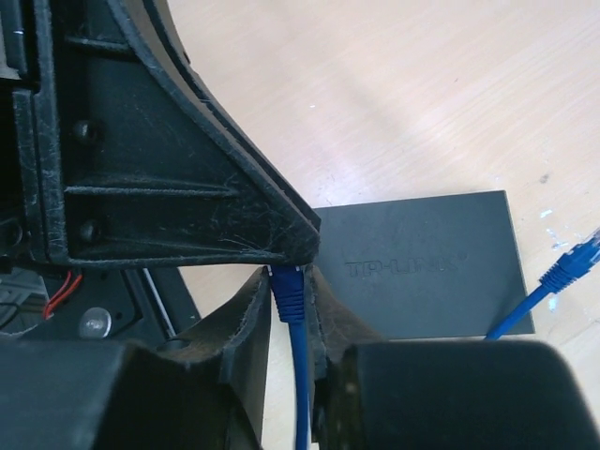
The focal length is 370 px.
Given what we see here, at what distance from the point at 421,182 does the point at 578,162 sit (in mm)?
117

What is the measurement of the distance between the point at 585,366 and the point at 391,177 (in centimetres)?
18.5

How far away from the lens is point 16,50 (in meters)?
0.086

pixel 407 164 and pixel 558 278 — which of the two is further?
pixel 407 164

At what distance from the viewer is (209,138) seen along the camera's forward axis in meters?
0.112

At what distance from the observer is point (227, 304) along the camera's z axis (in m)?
0.103

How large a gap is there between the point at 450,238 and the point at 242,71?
0.843 ft

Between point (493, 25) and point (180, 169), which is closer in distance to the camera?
point (180, 169)

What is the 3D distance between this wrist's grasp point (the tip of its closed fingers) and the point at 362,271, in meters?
0.124

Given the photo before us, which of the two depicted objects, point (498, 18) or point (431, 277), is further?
point (498, 18)

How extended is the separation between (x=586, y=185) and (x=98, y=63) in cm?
31.8

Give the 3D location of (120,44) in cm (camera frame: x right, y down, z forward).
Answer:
(-4.7, -4.8, 9.6)

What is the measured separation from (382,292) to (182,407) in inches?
8.71

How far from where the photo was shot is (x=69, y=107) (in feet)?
0.315

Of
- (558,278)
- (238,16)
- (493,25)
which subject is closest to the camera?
(558,278)

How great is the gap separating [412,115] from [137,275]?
0.275 meters

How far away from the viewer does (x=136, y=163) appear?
0.362ft

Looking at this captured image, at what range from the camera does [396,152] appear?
0.311 meters

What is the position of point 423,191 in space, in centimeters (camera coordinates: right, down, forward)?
(9.7, -2.9, 29.7)

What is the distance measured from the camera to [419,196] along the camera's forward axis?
29.6 cm

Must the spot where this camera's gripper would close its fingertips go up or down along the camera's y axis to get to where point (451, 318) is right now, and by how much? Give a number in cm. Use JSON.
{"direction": "down", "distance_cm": 4.0}

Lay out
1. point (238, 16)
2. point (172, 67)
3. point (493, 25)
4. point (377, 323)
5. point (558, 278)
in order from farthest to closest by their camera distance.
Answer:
1. point (238, 16)
2. point (493, 25)
3. point (377, 323)
4. point (558, 278)
5. point (172, 67)

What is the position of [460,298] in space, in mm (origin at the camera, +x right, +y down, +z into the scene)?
(105, 47, 245)

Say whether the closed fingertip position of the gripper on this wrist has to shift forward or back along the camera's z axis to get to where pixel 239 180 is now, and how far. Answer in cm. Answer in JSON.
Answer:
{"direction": "back", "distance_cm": 3.1}

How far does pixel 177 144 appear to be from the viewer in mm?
111

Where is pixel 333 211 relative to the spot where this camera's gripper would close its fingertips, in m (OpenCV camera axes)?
(0.029, -0.031, 0.131)

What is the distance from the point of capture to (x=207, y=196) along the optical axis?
0.383 feet
